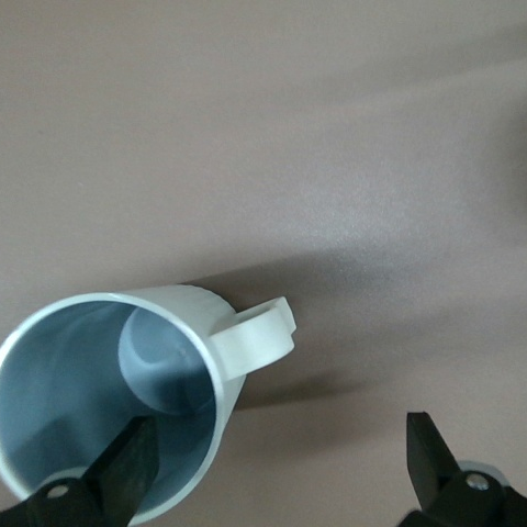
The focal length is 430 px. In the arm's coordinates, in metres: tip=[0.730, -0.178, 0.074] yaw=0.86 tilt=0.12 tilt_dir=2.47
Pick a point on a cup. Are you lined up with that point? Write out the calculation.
Cup: pixel (94, 361)
Spot straight below the gripper: (291, 372)
Offset right in the picture ≈ -0.098 m
Offset up in the picture ≈ 0.012 m
Picture right, in the arm's axes = (cos(yaw), sin(yaw)) = (cos(0.86), sin(0.86)) = (0.652, 0.758)
Picture up, in the arm's axes = (-sin(yaw), cos(yaw)) = (-0.758, 0.652)
Move = offset right * picture right + offset up * picture up = -0.098 * (0.652, 0.758) + 0.012 * (-0.758, 0.652) = (-0.073, -0.066) m
New position = tip + move = (0.730, -0.178) + (-0.073, -0.066) = (0.657, -0.244) m
Length of the move = sqrt((-0.073)^2 + (-0.066)^2) = 0.098 m
Lined up (within 0.02 m)? 0.098 >= 0.02, so no
